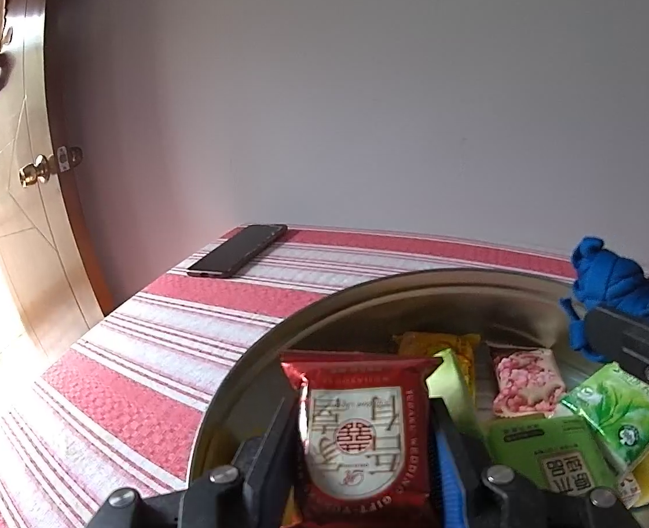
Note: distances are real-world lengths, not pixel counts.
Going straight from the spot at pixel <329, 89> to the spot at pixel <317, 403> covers 17.9 inches.
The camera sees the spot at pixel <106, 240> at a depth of 31.3 inches.
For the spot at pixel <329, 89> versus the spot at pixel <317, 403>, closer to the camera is the spot at pixel <317, 403>.
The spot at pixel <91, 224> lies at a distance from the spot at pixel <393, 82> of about 31.7 inches.
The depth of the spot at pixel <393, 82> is 16.4 inches.
